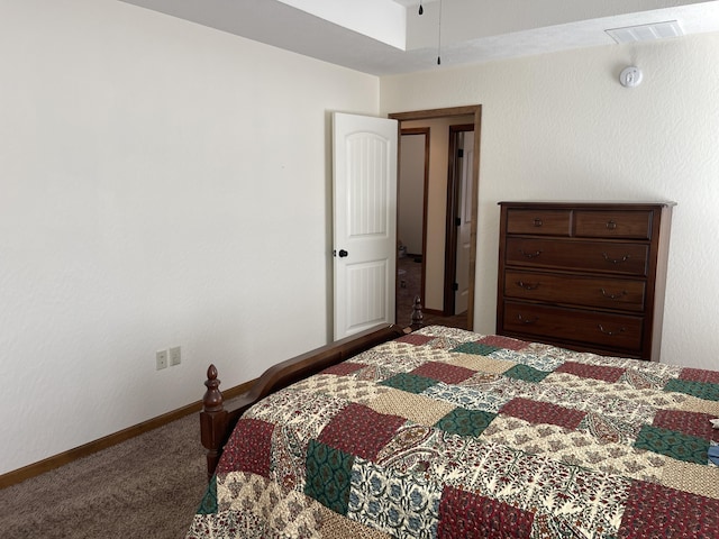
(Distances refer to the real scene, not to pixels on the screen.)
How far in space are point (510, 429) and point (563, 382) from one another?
52cm

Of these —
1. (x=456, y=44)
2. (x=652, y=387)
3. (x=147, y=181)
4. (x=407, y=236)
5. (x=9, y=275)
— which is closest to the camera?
(x=652, y=387)

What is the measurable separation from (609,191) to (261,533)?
3245 millimetres

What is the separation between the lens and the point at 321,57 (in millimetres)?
4137

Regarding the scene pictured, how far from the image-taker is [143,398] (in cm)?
323

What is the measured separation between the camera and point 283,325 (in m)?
4.16

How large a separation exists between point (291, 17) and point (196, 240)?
1.43 meters

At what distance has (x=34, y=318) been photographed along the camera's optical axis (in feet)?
8.81

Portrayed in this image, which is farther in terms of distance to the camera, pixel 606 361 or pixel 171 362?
pixel 171 362

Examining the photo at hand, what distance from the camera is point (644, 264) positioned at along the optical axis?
3.28m

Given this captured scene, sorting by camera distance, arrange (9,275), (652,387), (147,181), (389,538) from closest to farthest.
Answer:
(389,538), (652,387), (9,275), (147,181)

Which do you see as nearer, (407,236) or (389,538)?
(389,538)

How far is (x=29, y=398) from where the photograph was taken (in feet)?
8.88

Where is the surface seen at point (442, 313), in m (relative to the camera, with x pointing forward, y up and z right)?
(5.94, -0.47, 0.88)

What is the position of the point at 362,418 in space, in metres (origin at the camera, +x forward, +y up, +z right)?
(1.73, -0.46, 0.01)

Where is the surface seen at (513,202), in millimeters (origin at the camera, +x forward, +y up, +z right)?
(3680, 442, 1021)

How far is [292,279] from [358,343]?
5.61 feet

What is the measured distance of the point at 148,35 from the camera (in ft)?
10.1

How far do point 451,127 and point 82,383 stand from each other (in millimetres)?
4108

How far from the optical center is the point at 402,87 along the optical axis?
15.5ft

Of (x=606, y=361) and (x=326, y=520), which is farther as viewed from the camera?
(x=606, y=361)

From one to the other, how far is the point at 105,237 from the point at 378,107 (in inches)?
109

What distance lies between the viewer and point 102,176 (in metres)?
2.91
